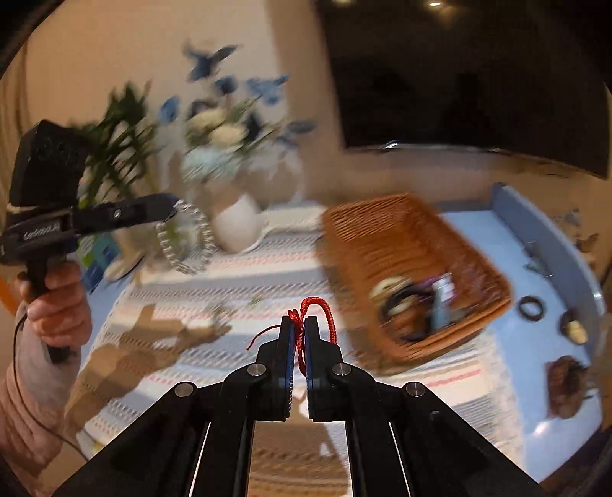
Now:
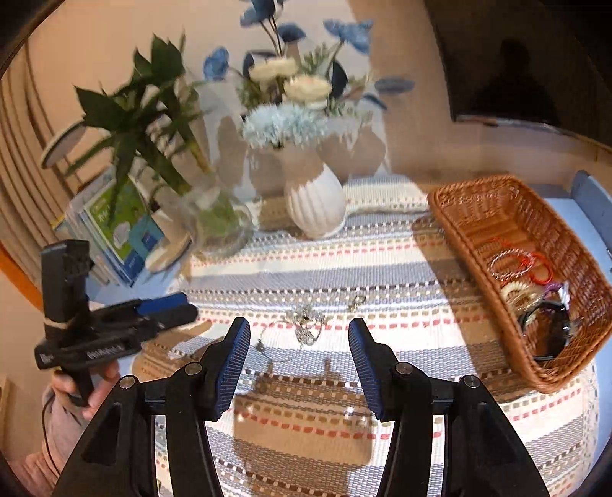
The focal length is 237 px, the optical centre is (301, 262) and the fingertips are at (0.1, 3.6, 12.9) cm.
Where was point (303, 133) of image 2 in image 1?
[221, 170]
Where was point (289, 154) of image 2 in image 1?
[213, 186]
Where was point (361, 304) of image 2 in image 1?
[262, 299]
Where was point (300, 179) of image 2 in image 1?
[221, 206]
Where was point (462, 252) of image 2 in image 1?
[345, 260]
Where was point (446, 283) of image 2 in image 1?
[334, 283]
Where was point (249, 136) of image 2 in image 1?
[185, 171]
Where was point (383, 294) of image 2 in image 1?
[281, 291]
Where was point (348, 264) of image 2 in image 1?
[258, 271]
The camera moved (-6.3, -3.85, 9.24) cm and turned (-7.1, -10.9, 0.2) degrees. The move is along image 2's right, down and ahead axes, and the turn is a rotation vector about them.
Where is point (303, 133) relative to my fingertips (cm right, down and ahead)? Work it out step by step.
Same point in image 1: (221, 170)
Lens distortion: too large to triangulate
Depth ~ 23.8 cm
Right of the camera ~ 0.3 cm
Down from the camera ~ -14.4 cm
Offset = (right, down, depth) - fingertips = (0.3, -14.4, 23.8) - (0.1, 3.6, 12.9) = (0.2, -18.0, 10.9) cm
Between the fingers? no
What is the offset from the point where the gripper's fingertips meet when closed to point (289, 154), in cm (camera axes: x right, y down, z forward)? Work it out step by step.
Same point in image 1: (213, 186)
Lens distortion: too large to triangulate
Depth ~ 27.6 cm
Right of the camera ~ -1.5 cm
Down from the camera ~ -13.5 cm
Offset = (right, down, depth) - fingertips = (-1.5, -13.5, 27.6) - (0.1, 3.6, 12.9) = (-1.6, -17.1, 14.7) cm
Between the fingers? no
